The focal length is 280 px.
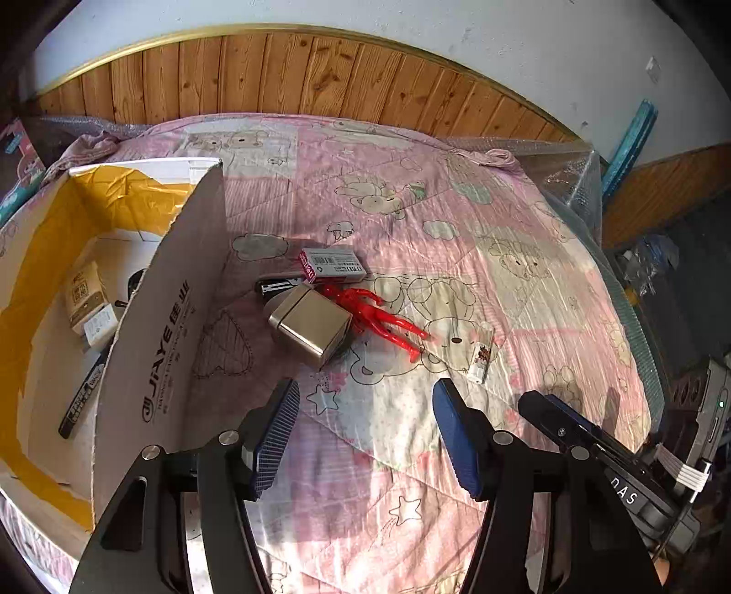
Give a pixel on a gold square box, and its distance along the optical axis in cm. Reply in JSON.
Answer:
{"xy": [313, 327], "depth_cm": 21.4}

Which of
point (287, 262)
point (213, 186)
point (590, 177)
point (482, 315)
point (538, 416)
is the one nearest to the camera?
point (538, 416)

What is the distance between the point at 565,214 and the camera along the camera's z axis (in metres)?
0.657

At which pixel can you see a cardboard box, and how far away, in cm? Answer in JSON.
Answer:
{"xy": [151, 329], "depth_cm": 13.4}

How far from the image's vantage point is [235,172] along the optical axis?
1.209 ft

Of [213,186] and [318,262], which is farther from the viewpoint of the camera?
[318,262]

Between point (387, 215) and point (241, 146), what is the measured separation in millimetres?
307

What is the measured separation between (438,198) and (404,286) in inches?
9.09

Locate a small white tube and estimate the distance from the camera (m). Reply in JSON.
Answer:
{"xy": [481, 352], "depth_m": 0.308}

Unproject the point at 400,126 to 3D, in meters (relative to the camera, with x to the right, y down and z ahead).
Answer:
(0.085, -0.436, 0.563)

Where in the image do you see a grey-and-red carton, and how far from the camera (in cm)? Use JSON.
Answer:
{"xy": [331, 264], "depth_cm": 28.2}

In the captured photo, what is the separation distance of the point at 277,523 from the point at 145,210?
33.4cm

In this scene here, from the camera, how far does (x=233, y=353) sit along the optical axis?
0.772 ft

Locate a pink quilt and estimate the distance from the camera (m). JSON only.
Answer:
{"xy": [411, 192], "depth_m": 0.438}

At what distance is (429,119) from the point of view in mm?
548

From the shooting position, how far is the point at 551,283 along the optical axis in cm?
43.2

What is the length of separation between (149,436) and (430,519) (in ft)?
0.768

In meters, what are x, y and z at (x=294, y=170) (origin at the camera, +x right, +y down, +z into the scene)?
(-0.113, -0.223, 0.401)

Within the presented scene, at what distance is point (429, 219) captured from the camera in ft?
1.375

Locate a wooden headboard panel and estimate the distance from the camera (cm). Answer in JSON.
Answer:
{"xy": [319, 77], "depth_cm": 42.5}

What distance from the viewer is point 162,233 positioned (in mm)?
256

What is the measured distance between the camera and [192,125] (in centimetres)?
41.2

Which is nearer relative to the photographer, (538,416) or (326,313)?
(538,416)
